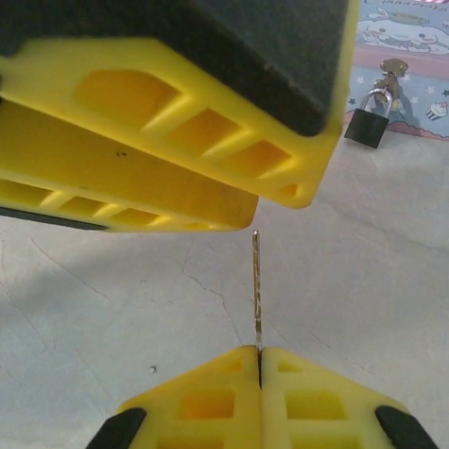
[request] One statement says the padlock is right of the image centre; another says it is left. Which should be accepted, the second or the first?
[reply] the first
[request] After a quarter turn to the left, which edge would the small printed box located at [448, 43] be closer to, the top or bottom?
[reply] top
